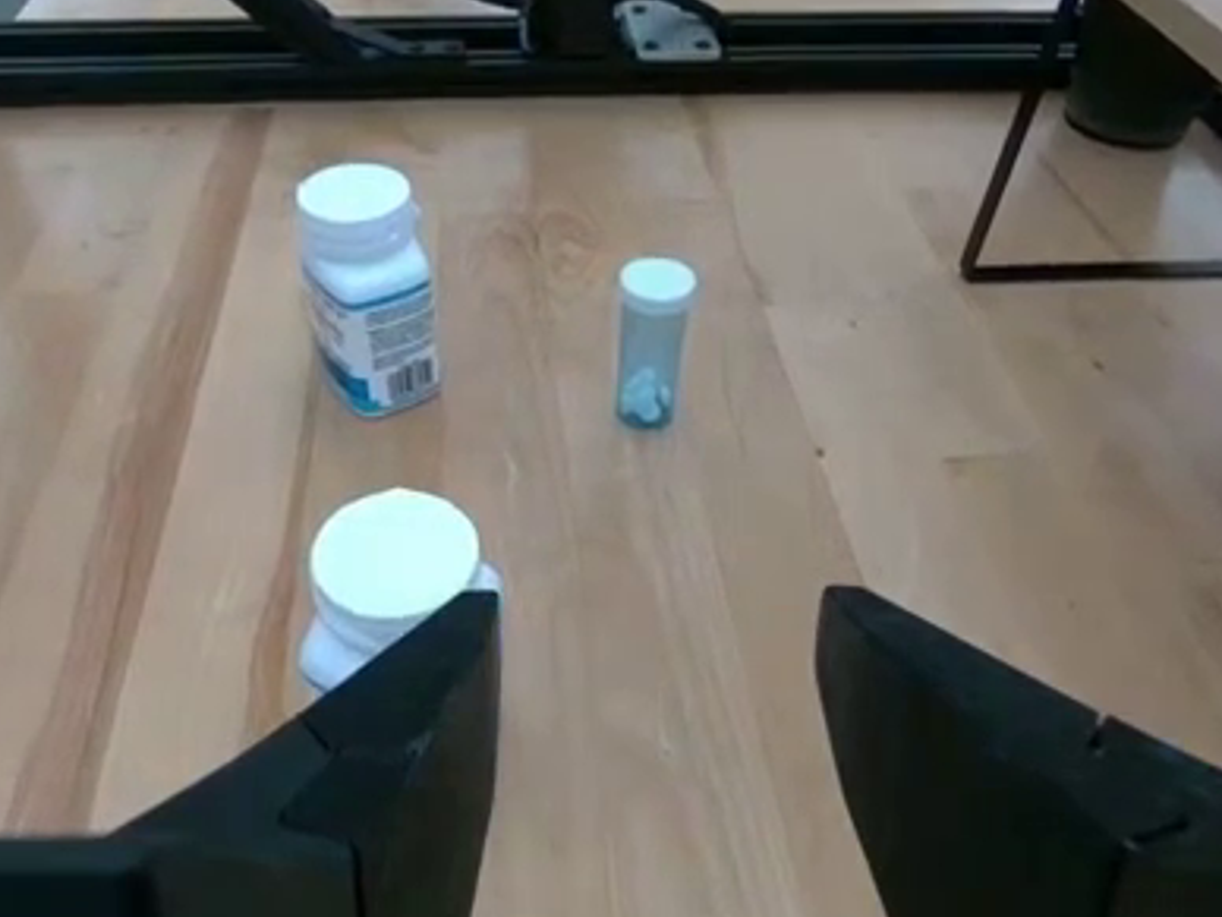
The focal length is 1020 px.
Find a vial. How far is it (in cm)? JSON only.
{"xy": [656, 278], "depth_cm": 35.8}
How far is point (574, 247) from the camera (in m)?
0.479
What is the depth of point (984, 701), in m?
0.077
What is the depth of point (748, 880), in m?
0.267
